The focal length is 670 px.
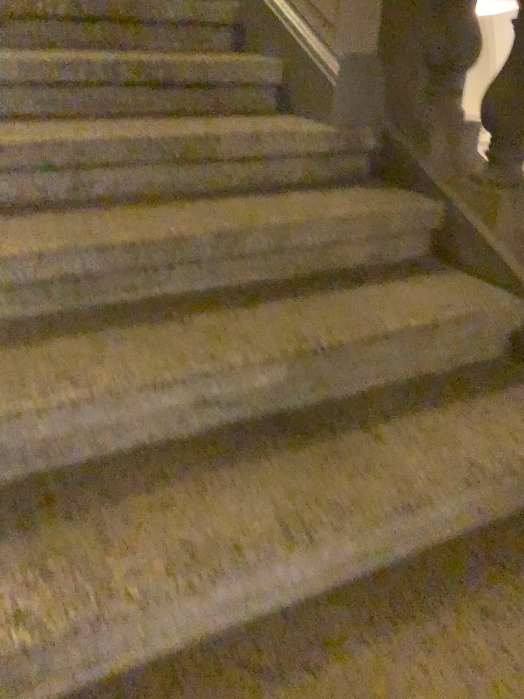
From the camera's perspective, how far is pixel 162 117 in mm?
1797

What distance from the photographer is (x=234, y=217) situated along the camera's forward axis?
1545 mm

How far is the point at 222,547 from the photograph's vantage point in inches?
41.2

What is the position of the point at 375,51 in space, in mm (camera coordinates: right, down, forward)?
(329, -866, 1913)

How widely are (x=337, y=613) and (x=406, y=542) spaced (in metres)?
0.23

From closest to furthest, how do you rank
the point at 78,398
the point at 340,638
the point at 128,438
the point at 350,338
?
the point at 340,638 → the point at 78,398 → the point at 128,438 → the point at 350,338

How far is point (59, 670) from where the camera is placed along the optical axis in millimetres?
925

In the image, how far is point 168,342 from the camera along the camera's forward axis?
50.8 inches

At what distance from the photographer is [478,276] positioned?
5.61 feet

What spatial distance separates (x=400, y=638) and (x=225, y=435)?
469 millimetres

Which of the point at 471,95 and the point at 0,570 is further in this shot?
the point at 471,95

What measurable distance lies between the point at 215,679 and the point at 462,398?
787 millimetres

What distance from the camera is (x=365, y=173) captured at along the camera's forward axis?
6.49ft

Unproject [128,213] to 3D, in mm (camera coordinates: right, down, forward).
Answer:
(-297, -301, 1480)

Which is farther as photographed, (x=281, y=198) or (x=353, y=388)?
(x=281, y=198)

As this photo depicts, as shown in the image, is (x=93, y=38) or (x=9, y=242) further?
(x=93, y=38)

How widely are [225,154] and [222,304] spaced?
1.74 ft

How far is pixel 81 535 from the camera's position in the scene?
1078 millimetres

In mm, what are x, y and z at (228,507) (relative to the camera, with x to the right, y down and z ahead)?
(-56, 262, 1118)

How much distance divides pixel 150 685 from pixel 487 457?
0.73 m

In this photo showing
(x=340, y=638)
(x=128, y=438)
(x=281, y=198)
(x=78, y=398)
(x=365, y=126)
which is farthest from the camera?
(x=365, y=126)

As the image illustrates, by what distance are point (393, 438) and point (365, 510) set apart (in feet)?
0.66

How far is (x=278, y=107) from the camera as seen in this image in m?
2.16
